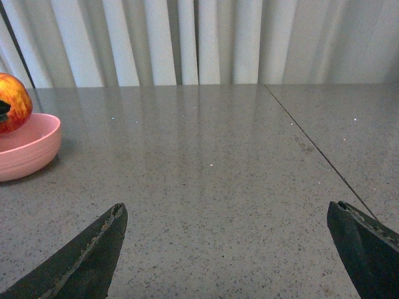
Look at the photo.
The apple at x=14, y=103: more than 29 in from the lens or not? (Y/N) N
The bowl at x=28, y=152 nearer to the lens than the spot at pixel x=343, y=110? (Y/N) Y
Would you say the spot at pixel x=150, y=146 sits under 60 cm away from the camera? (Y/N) Y
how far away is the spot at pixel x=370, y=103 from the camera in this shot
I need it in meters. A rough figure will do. 0.58 m
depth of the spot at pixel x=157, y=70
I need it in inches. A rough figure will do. 28 in
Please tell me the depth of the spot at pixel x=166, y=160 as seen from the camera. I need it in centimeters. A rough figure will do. 37 cm
